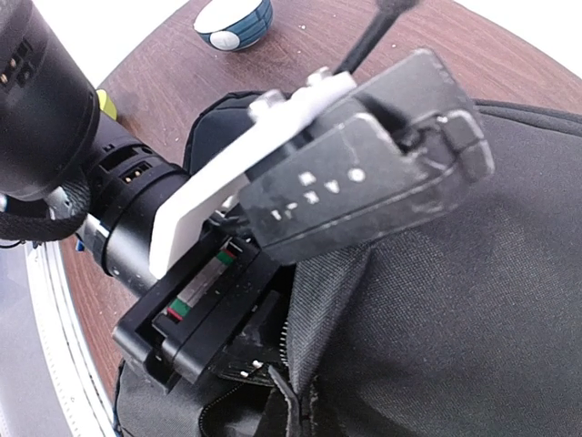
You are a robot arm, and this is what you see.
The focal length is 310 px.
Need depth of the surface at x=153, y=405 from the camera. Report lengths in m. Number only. 0.131
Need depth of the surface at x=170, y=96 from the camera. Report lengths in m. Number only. 0.427
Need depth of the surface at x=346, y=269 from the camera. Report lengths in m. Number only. 0.091
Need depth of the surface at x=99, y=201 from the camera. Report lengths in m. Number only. 0.102
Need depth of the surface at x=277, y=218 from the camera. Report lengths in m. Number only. 0.062
